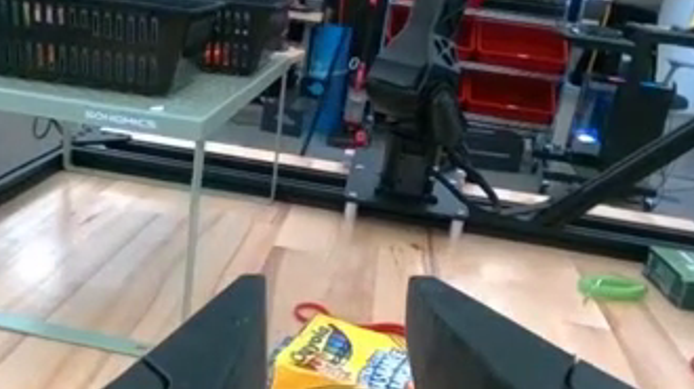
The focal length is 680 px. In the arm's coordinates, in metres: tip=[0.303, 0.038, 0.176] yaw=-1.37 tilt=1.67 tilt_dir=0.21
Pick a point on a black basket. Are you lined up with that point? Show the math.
Black basket: pixel (112, 38)
Where the gripper would land if lowered vertically: below the picture
Gap right in the picture: about -0.108 m
Gap up in the picture: about 0.297 m
Picture right, in the arm's axes = (cos(yaw), sin(yaw)) = (cos(-1.37), sin(-1.37)) = (0.199, -0.980)
Picture up, in the arm's axes = (-sin(yaw), cos(yaw)) = (0.980, 0.199)
Move = gap right * picture right + gap up * picture up = -0.108 * (0.199, -0.980) + 0.297 * (0.980, 0.199) = (0.270, 0.165) m
Target = tip + move = (0.303, 0.038) + (0.270, 0.165) = (0.573, 0.203) m
Length of the move = sqrt(0.270^2 + 0.165^2) = 0.316 m
Lined up (within 0.02 m)? 0.316 >= 0.02, so no
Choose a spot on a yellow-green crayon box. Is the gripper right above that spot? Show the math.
Yellow-green crayon box: pixel (341, 377)
Where the gripper would land if lowered vertically: below the picture
Gap right in the picture: about 0.038 m
Gap up in the picture: about 0.239 m
Picture right, in the arm's axes = (cos(yaw), sin(yaw)) = (cos(-1.37), sin(-1.37)) = (0.199, -0.980)
Picture up, in the arm's axes = (-sin(yaw), cos(yaw)) = (0.980, 0.199)
Move = gap right * picture right + gap up * picture up = 0.038 * (0.199, -0.980) + 0.239 * (0.980, 0.199) = (0.242, 0.010) m
Target = tip + move = (0.303, 0.038) + (0.242, 0.010) = (0.545, 0.048) m
Length of the move = sqrt(0.242^2 + 0.010^2) = 0.242 m
Lined up (within 0.02 m)? 0.242 >= 0.02, so no
